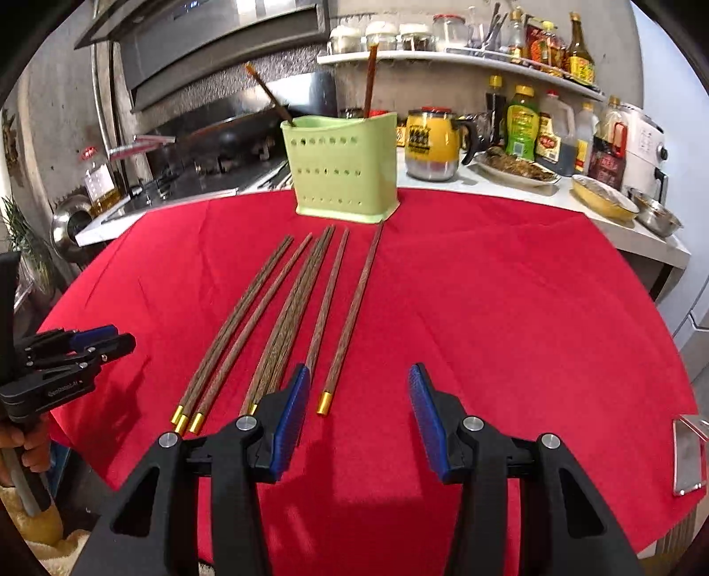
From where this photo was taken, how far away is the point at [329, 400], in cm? 16.6 cm
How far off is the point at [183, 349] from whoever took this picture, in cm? 20.7 cm
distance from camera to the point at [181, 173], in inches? 30.9 in
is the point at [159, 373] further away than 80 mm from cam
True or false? true
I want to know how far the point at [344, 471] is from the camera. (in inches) 5.3 in
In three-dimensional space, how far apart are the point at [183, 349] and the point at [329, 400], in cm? 14.6 cm
